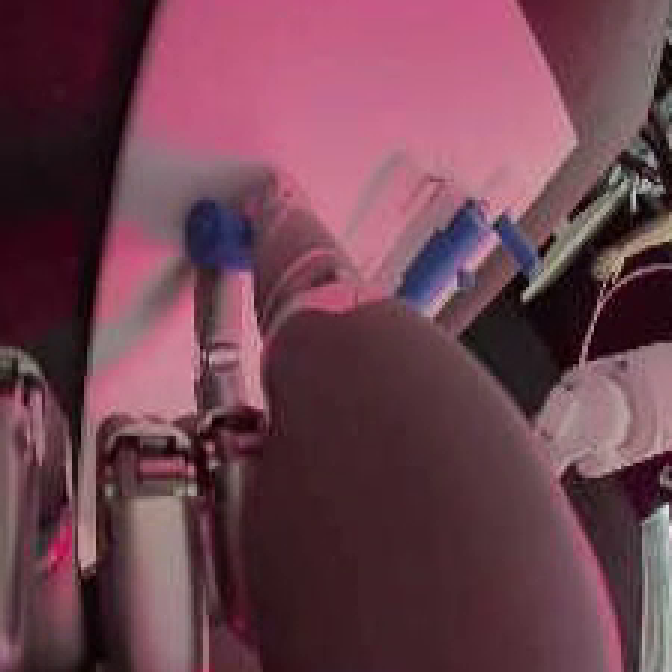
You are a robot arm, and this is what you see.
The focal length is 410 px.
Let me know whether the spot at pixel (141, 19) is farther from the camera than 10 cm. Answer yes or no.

No.

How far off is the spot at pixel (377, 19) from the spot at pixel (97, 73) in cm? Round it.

Around 7 cm.

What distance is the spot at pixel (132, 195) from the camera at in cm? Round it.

9 cm.

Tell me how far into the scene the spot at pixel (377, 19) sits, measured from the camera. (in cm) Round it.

It's roughly 10 cm from the lens.

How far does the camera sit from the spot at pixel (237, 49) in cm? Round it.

I'd estimate 8 cm.

